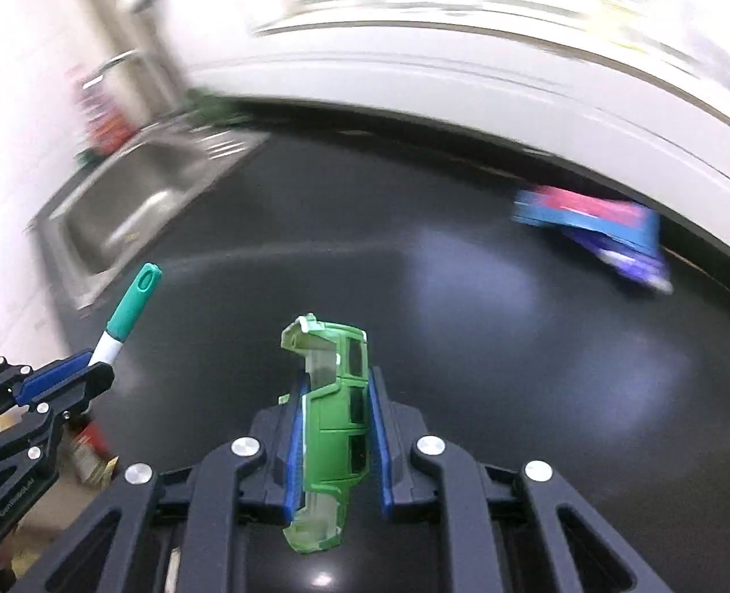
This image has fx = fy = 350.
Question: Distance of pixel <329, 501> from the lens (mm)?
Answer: 93 millimeters.

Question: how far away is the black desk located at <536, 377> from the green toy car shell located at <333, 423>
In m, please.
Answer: 0.211 meters.

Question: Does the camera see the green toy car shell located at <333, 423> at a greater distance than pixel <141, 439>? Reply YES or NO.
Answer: NO.

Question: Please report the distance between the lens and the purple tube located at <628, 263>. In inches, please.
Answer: 10.3 inches.

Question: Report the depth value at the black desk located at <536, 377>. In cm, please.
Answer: 25.1 centimeters.

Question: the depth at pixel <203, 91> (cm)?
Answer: 58.0 centimeters.

